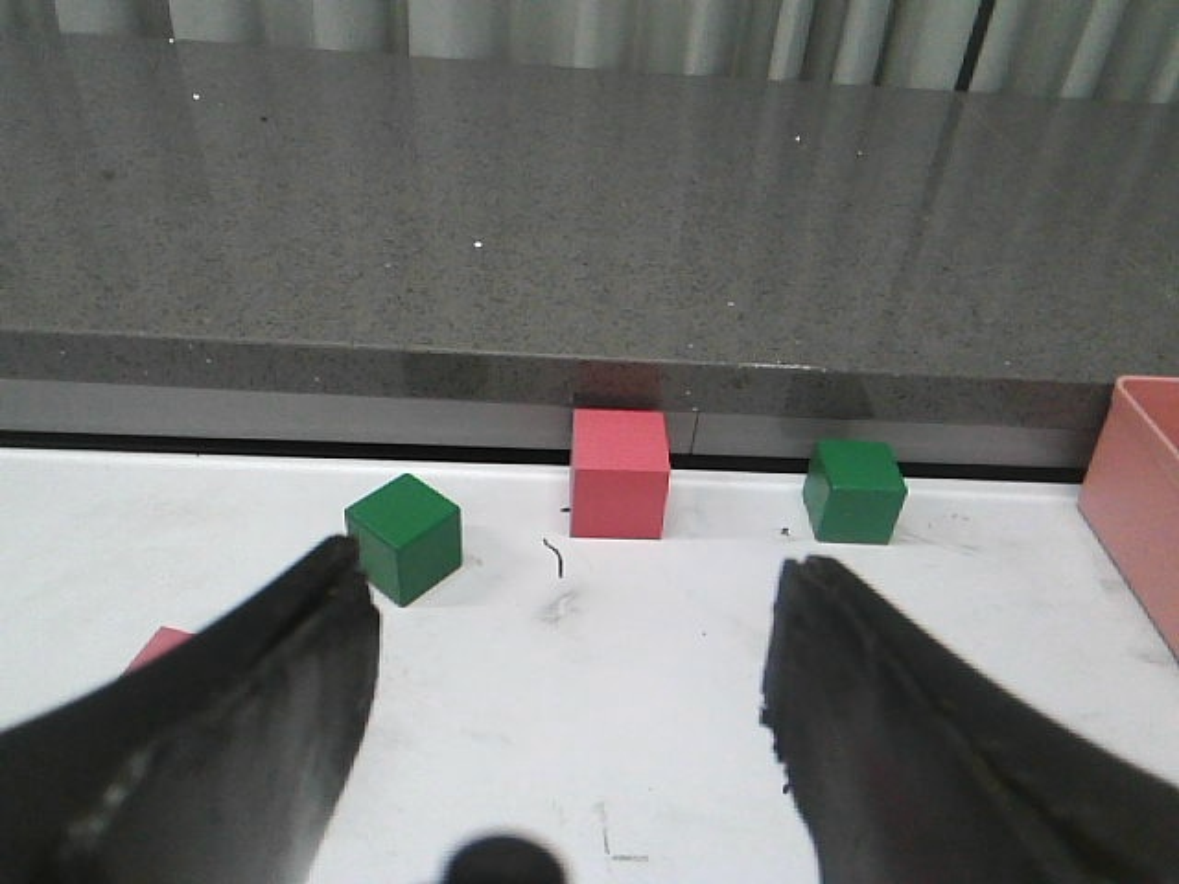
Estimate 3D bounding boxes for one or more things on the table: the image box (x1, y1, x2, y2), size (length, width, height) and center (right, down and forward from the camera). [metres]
red block: [571, 409, 671, 540], [0.059, 0.055, 0.061], [0.017, 0.024, 0.585] m

